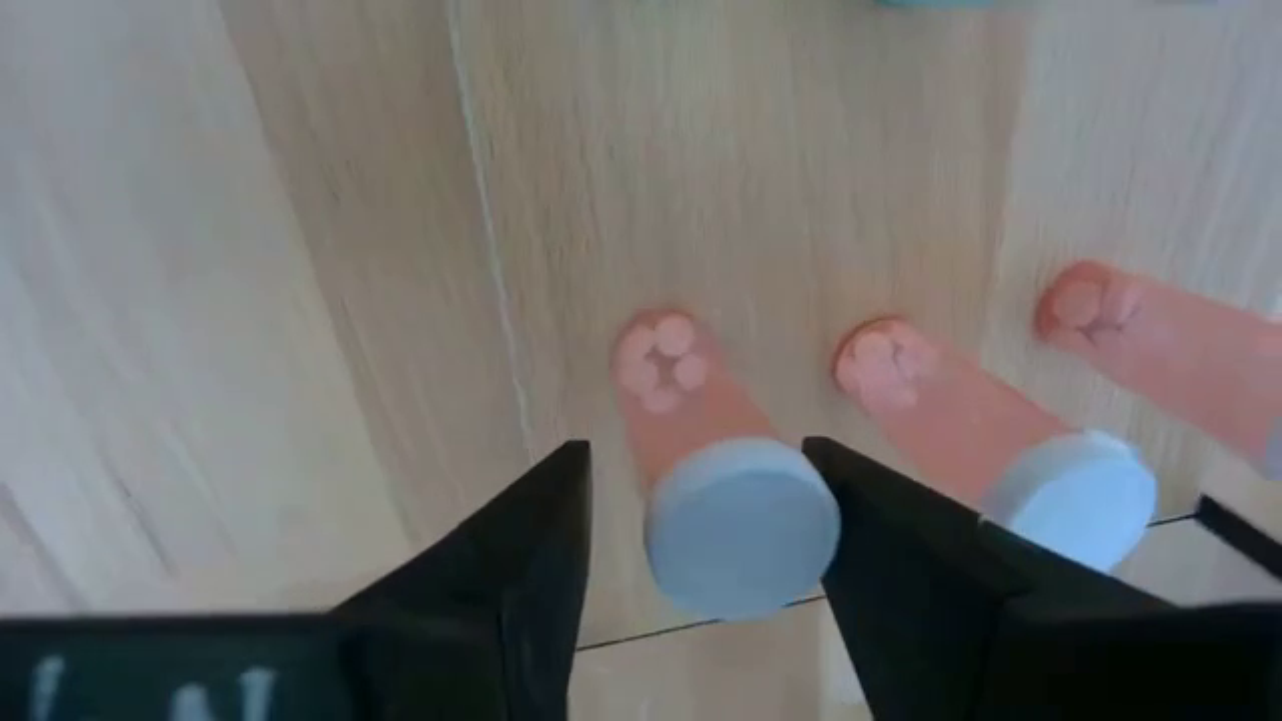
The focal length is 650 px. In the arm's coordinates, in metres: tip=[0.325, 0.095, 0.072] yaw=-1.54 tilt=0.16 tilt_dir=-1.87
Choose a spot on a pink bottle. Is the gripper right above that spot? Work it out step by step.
Pink bottle: pixel (742, 507)
Going straight down, the gripper lands at: (700, 470)
Error right in the picture ≈ -0.001 m
Error up in the picture ≈ 0.009 m, ignoring height (the point only appears below the landing spot because of the viewpoint)
Picture right, in the arm's axes = (cos(yaw), sin(yaw)) = (cos(-1.54), sin(-1.54)) = (0.031, -1.000)
Picture up, in the arm's axes = (-sin(yaw), cos(yaw)) = (1.000, 0.031)
Move = error right · picture right + error up · picture up = -0.001 · (0.031, -1.000) + 0.009 · (1.000, 0.031) = (0.009, 0.001) m
Goal = tip + move = (0.325, 0.095) + (0.009, 0.001) = (0.334, 0.096) m
Distance to move = √(0.009² + 0.001²) = 0.009 m
Lined up (within 0.02 m)? 0.009 < 0.02, so yes
